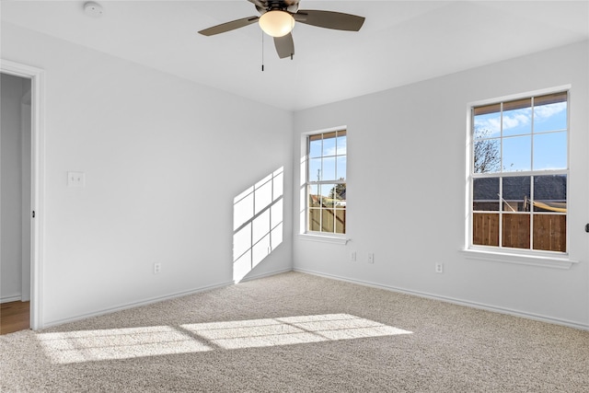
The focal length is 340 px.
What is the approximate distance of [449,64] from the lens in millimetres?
3520

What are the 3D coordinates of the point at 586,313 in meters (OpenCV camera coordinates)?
(2.49, 1.00, 2.89)

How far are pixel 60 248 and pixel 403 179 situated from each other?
3542mm

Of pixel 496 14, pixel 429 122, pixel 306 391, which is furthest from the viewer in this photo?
pixel 429 122

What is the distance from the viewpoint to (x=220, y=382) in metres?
2.03

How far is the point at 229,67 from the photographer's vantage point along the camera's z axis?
3.82 metres

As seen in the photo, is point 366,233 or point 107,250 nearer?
point 107,250

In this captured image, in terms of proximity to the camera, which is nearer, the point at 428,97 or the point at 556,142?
the point at 556,142

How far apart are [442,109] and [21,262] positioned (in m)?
4.90

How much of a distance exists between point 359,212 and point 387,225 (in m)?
0.44

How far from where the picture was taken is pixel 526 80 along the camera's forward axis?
321 centimetres

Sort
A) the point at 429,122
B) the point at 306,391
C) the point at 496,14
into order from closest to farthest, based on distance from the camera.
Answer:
1. the point at 306,391
2. the point at 496,14
3. the point at 429,122

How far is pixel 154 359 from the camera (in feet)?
7.54

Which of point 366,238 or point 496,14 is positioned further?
point 366,238

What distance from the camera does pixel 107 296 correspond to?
321 cm

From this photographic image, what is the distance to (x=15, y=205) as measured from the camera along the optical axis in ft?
12.2

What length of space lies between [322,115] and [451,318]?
3.05m

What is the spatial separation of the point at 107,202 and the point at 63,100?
96 centimetres

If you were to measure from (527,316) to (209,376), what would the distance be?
9.54 ft

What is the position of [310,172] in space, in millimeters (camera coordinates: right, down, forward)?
(247, -367, 5203)

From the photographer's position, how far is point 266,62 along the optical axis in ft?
12.7

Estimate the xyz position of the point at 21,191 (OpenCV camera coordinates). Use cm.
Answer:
(-301, -5, 375)

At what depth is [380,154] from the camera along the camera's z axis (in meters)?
4.23
